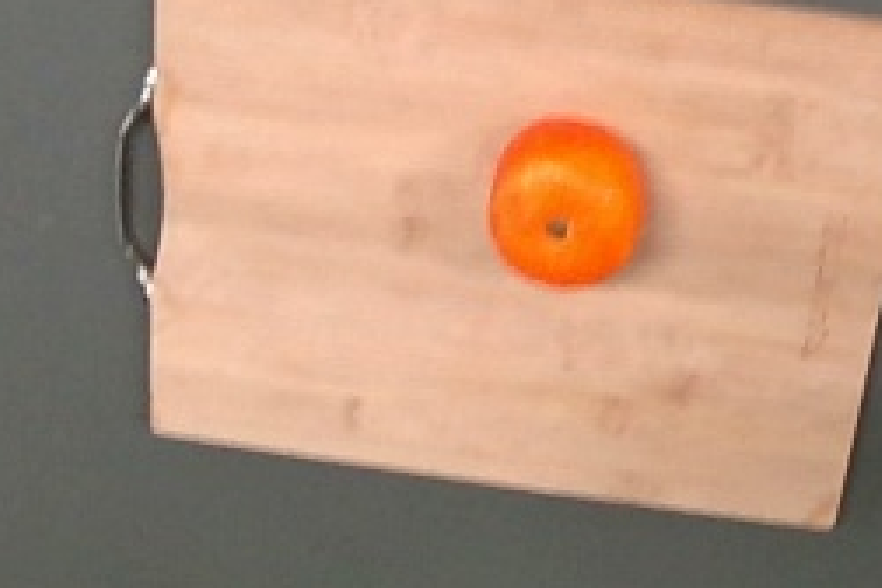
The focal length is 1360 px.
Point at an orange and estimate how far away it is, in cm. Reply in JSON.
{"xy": [565, 183], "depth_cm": 53.7}
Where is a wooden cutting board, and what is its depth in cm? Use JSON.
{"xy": [341, 316], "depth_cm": 62.2}
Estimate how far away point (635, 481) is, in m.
0.637
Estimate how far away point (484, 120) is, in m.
0.588
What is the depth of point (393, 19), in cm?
57.7
